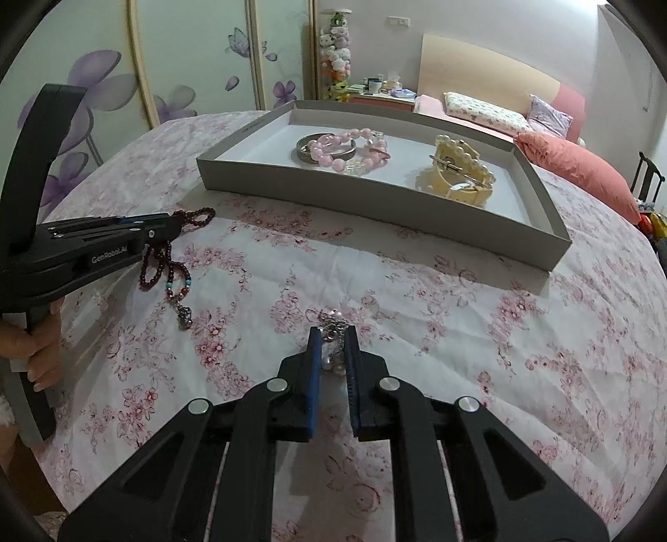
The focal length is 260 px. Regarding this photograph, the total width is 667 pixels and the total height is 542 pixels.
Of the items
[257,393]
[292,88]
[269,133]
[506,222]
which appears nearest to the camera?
[257,393]

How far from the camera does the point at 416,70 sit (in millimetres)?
1507

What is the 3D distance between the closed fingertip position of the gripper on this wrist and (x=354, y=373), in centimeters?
4.2

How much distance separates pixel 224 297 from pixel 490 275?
177 millimetres

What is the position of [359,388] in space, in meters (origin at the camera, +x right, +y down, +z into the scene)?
(0.009, 0.039, 0.079)

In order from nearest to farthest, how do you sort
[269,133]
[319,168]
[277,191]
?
[277,191] → [319,168] → [269,133]

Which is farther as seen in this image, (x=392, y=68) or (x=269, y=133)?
(x=392, y=68)

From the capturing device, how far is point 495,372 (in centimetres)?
11.3

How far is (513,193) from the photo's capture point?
0.23 meters

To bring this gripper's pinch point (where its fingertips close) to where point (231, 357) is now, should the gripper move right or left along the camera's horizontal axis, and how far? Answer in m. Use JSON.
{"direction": "left", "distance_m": 0.055}

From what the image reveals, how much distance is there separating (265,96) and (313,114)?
138.0 centimetres

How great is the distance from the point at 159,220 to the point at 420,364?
0.20 meters

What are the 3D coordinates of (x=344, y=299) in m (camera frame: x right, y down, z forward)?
(0.007, 0.016, 0.146)

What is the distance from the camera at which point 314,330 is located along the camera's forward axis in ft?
0.38

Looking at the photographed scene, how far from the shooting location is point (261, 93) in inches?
49.64

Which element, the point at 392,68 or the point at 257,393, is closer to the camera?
the point at 257,393

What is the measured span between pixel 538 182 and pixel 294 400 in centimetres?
28.9

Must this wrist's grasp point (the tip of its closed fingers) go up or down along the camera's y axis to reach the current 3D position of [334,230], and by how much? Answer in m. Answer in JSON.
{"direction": "up", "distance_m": 0.065}

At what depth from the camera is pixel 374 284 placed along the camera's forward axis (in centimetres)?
15.3

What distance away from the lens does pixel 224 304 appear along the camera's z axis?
0.472ft

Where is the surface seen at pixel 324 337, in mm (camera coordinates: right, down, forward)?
(-5, 33, 126)

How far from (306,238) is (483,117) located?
1751mm

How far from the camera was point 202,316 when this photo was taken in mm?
138

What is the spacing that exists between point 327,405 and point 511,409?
0.327 ft

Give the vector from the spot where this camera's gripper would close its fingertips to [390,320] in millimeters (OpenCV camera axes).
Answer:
(30, -9, 8)

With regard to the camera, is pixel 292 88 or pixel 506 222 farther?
pixel 292 88

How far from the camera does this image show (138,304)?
14.1cm
